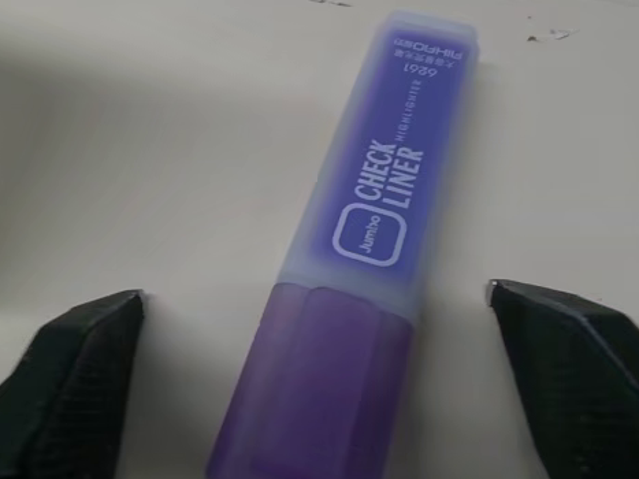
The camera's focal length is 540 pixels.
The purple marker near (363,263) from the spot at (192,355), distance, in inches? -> 1.4 inches
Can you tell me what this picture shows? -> A purple highlighter lies on a pale surface between two dark gripper fingers.
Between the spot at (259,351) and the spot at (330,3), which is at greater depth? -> the spot at (330,3)
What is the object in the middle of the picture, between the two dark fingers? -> It is a highlighter pen.
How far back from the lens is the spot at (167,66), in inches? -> 5.4 inches
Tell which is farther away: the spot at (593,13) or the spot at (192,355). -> the spot at (593,13)
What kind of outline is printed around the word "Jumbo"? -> A white rounded square
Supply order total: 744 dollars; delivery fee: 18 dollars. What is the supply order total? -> 744 dollars
